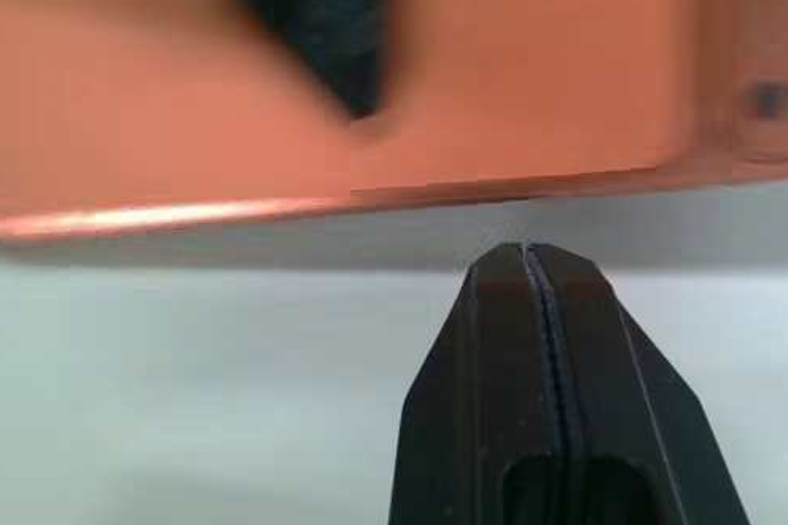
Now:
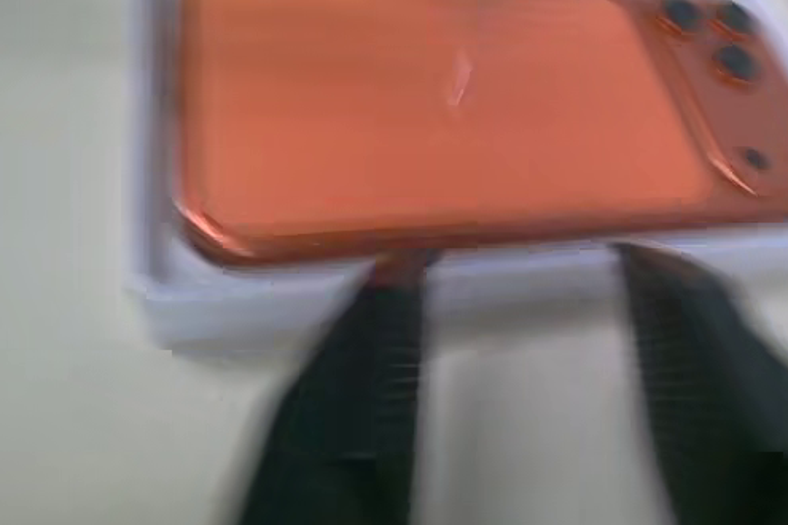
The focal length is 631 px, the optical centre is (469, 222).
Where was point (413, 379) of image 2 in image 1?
on the gripper
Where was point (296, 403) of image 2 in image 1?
on the gripper
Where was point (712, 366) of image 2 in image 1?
on the gripper
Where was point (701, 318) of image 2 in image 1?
on the gripper
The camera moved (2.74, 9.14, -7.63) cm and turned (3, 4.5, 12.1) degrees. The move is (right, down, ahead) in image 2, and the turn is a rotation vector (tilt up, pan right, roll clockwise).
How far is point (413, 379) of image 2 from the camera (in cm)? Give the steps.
In image 1: it moves with the camera, so can't triangulate
Depth ≈ 7.3 cm
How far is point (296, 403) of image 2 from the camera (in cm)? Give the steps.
In image 1: it moves with the camera, so can't triangulate
Depth ≈ 6.7 cm
